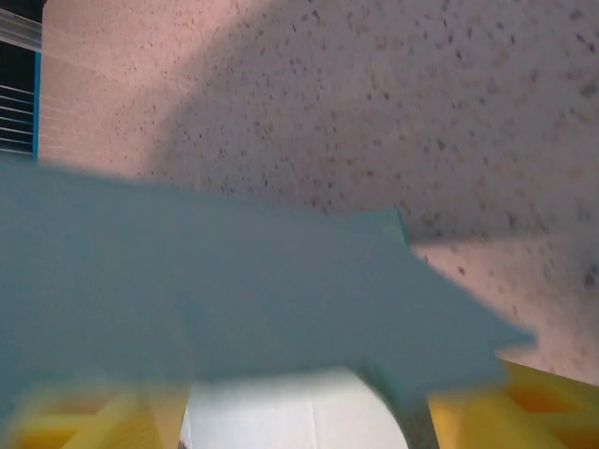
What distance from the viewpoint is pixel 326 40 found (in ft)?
0.557

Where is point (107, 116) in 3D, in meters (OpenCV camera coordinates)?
(-0.197, -0.114, 0.370)

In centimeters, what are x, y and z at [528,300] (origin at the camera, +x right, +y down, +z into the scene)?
(6.9, 2.2, 11.1)

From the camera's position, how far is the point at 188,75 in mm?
258

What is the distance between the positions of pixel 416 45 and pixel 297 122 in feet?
0.214

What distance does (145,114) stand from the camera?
1.001 ft

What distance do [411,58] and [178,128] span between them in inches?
7.18

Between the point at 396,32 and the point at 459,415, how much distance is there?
136mm

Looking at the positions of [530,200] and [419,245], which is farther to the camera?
[419,245]

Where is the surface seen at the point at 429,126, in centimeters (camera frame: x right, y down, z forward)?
(4.7, -3.7, 13.4)

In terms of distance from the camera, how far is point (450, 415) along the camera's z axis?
0.077m

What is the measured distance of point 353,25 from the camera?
15.9 centimetres

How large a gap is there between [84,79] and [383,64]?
0.418 m

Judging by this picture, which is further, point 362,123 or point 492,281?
point 362,123

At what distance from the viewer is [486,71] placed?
0.396 ft

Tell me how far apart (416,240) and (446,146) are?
36mm

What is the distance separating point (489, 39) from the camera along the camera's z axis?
0.394 ft

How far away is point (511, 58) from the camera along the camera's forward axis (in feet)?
0.379

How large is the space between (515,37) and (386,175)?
0.061 metres

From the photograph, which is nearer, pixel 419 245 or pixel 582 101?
pixel 582 101

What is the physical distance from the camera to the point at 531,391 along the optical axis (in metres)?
0.071

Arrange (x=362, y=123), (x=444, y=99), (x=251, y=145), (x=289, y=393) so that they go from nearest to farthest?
(x=444, y=99) → (x=362, y=123) → (x=289, y=393) → (x=251, y=145)

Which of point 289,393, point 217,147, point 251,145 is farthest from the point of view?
point 217,147
